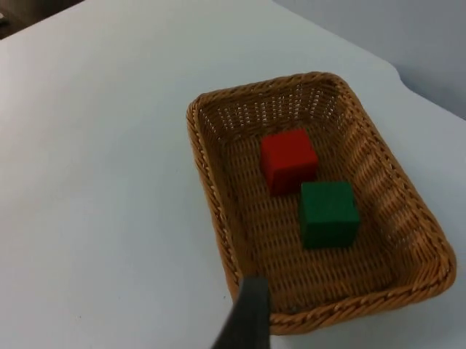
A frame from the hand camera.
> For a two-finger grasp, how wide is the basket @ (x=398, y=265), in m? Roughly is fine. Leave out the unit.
0.19
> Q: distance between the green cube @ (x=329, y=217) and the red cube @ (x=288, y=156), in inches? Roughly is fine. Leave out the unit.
3
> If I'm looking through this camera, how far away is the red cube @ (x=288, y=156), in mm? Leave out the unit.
459
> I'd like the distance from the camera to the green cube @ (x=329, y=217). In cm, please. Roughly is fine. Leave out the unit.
41
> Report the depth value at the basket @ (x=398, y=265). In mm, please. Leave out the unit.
431
